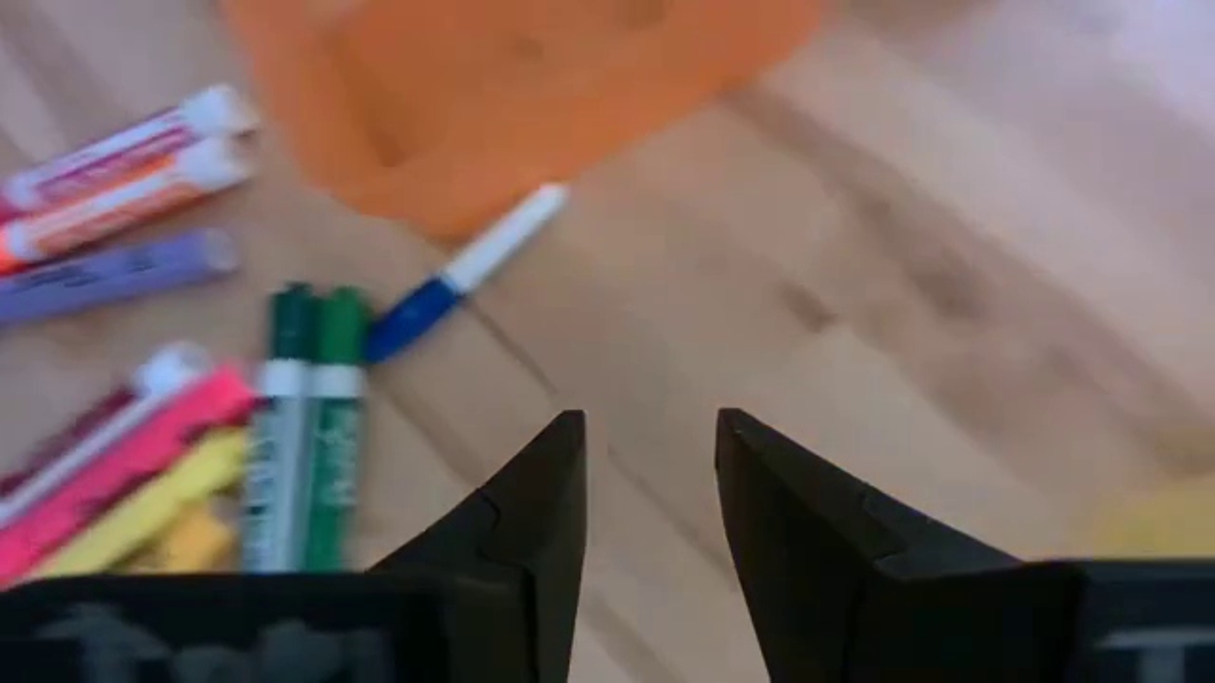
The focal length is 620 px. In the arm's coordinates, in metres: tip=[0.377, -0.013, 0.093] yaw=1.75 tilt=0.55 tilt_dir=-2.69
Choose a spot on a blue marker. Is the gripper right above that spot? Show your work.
Blue marker: pixel (460, 277)
Spot straight below the gripper: (687, 446)
Gap right in the image ≈ -0.076 m
Gap up in the image ≈ 0.057 m
Image right, in the arm's axes = (cos(yaw), sin(yaw)) = (cos(1.75), sin(1.75)) = (-0.178, 0.984)
Image up, in the arm's axes = (-sin(yaw), cos(yaw)) = (-0.984, -0.178)
Move = gap right · image right + gap up · image up = -0.076 · (-0.178, 0.984) + 0.057 · (-0.984, -0.178) = (-0.043, -0.085) m
Goal = tip + move = (0.377, -0.013) + (-0.043, -0.085) = (0.334, -0.098) m
Length of the move = √((-0.043)² + (-0.085)²) = 0.095 m
Lined up (within 0.02 m)? 0.095 ≥ 0.02, so no
